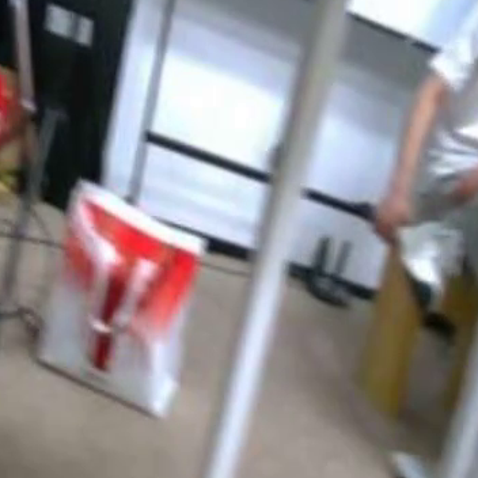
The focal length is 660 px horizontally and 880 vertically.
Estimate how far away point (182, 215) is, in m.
3.069
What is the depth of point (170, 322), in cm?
144.6
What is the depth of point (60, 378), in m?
1.484
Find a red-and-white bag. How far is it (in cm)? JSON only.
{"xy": [118, 303], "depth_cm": 142.2}
